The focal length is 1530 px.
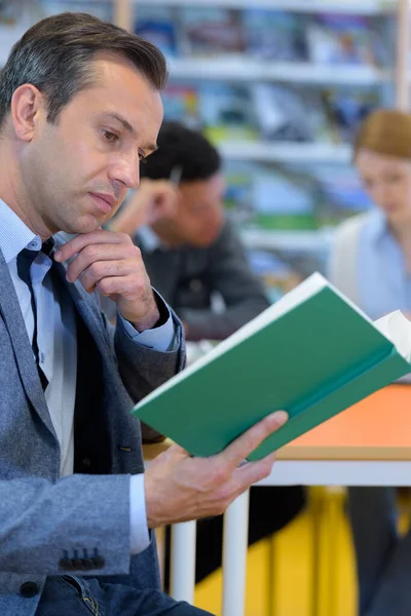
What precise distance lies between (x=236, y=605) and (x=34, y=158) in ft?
2.74

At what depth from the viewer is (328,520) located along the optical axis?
5.63 m

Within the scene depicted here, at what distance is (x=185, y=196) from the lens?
500 cm

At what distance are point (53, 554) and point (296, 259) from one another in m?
5.72

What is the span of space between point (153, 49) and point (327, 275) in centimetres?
508

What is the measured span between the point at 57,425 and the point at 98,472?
225 millimetres

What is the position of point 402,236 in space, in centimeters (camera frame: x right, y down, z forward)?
(67, -24, 517)

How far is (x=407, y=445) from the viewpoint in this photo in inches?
89.0

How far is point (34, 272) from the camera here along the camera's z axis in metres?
2.07

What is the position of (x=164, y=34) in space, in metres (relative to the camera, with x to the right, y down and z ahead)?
(-0.19, -1.26, 7.03)

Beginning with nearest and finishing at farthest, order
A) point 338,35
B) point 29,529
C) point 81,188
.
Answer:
point 29,529 → point 81,188 → point 338,35

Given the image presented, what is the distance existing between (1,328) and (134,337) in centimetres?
40

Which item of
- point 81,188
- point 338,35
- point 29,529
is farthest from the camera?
point 338,35

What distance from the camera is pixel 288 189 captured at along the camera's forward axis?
7.32 meters

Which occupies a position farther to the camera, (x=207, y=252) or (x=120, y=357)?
(x=207, y=252)

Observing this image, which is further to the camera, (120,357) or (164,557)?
(164,557)

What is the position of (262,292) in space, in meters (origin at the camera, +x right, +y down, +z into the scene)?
(0.19, -0.05, 5.10)

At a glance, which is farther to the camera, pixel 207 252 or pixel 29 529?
pixel 207 252

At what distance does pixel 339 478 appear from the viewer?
2259 mm

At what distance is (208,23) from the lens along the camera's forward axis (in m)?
7.10

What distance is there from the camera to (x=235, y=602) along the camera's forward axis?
2418 millimetres

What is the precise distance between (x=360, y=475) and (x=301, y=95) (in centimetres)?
523

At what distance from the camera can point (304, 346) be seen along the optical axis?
152 centimetres
